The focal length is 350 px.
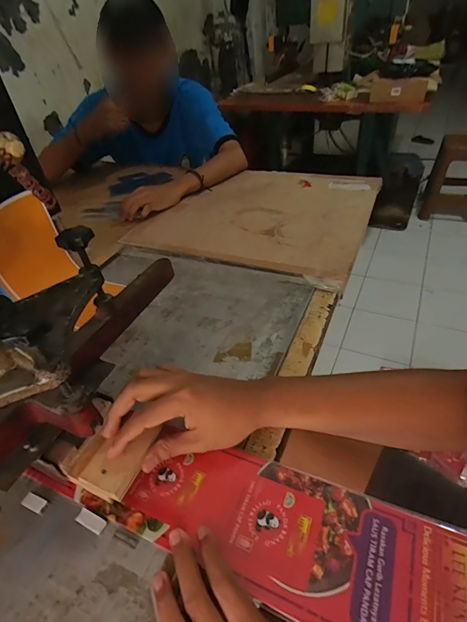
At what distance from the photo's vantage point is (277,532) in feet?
1.001

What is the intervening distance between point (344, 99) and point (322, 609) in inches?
94.94

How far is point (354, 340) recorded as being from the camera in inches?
65.73

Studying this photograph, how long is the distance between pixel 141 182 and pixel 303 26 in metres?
1.997

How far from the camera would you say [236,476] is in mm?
346

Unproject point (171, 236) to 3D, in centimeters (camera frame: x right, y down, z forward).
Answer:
(-13.0, -15.7, 73.3)

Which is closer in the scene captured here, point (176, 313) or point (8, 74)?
point (176, 313)

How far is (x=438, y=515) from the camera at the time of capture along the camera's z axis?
0.482m

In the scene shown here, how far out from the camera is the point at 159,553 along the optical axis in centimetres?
30.6

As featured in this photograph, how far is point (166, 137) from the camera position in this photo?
3.905 ft

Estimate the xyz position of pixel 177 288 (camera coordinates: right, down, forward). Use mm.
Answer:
(-97, -39, 601)

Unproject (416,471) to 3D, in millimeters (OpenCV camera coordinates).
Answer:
(267, 234, 508)

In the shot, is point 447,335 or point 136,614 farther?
point 447,335

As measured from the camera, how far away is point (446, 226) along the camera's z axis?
8.050 feet

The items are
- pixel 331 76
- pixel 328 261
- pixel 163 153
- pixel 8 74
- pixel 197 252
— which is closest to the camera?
pixel 328 261

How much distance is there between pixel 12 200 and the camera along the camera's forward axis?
509 millimetres

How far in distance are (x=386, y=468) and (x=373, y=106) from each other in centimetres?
223.0

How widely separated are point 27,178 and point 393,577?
0.630m

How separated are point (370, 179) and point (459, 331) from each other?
123.5cm

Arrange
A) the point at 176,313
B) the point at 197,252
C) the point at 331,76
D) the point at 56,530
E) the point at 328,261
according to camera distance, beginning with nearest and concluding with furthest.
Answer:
the point at 56,530 → the point at 176,313 → the point at 328,261 → the point at 197,252 → the point at 331,76

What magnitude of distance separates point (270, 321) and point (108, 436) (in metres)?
0.271

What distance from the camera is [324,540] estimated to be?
0.297 m

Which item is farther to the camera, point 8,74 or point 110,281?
point 8,74
